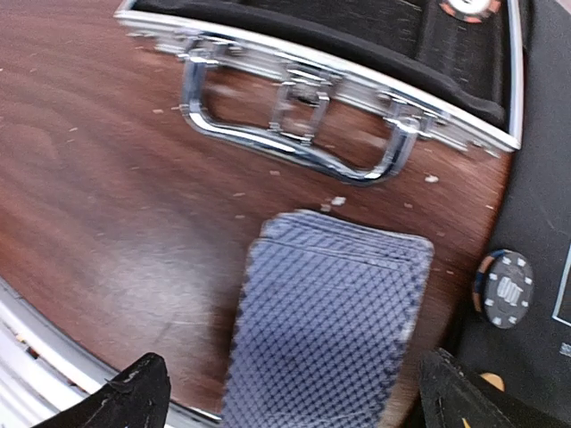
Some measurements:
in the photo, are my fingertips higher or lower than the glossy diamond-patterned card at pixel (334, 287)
lower
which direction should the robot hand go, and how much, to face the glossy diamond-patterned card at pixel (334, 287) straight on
1.4 centimetres right, 1.9 centimetres up
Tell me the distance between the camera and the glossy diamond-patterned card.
roughly 10.8 centimetres
